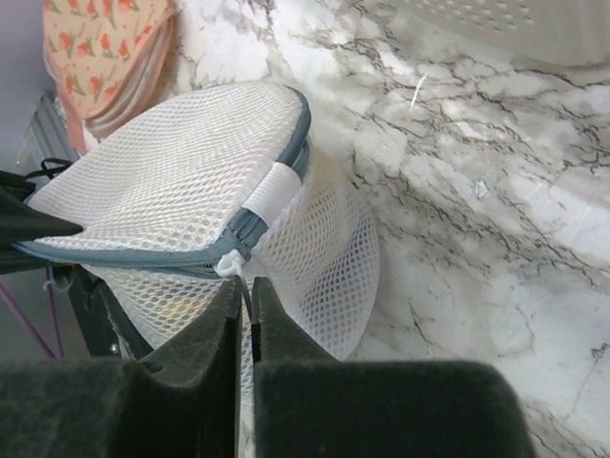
From where this photo was taken, how far away is pixel (492, 36) in cm?
~23.4 cm

Which of these two is further from the camera: pixel (125, 431), pixel (12, 267)?
Pixel (12, 267)

please estimate depth for pixel (421, 220)
(in cm)
~27.4 cm

At what distance from the camera does pixel (281, 220) appear in cm?
~16.3 cm

i need the depth for pixel (320, 267)
(in cm)
~19.6 cm

Based on this photo, what's the distance between pixel (514, 194) and pixel (125, 431) in cm?
~25.1 cm

Depth to pixel (514, 194), please. (in cm)
~24.5 cm

